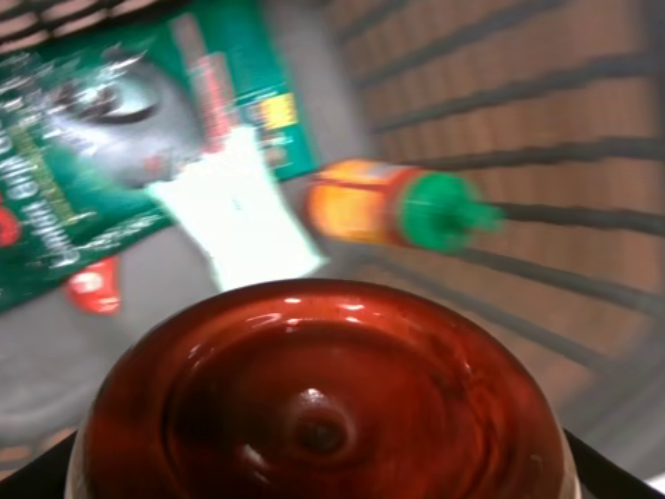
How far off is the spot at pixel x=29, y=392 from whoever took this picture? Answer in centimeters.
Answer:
30.9 cm
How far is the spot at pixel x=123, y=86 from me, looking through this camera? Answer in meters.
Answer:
0.281 m
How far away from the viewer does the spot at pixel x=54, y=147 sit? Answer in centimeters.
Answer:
27.1 cm
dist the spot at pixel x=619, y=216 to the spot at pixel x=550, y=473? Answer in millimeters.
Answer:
188 mm
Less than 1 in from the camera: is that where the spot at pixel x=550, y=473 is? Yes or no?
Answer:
no
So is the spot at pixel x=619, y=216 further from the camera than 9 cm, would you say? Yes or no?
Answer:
yes
